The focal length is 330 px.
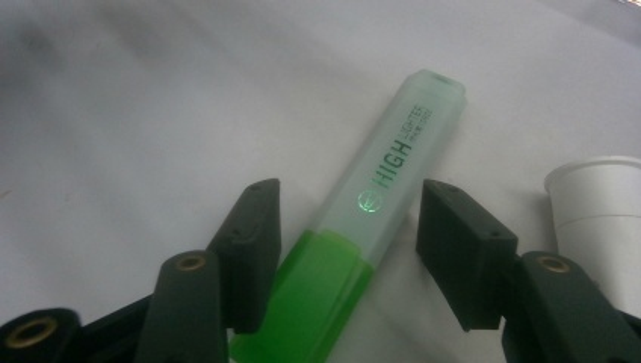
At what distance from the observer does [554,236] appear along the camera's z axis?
0.11 m

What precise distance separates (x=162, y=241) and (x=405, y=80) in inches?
4.20

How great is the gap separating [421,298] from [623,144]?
104 mm

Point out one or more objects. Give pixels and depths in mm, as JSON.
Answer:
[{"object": "green highlighter", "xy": [363, 227], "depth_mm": 95}]

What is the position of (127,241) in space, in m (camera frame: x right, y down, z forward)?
(-0.064, 0.020, 0.108)

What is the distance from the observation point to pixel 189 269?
59mm

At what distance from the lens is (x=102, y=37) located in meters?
0.16

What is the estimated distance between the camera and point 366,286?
0.10 m

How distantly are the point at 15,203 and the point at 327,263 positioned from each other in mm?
113

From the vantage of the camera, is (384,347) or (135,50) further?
(135,50)

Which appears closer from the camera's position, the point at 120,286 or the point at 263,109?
the point at 120,286

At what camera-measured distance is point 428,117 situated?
114 mm

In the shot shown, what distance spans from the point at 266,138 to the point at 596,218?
0.353ft

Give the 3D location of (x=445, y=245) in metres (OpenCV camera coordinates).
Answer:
(0.030, 0.016, 0.079)

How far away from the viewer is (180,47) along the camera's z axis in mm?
154

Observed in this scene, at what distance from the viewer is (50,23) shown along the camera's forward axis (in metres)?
0.16

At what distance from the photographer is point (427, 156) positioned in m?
0.11

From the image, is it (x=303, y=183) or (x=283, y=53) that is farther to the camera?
(x=283, y=53)
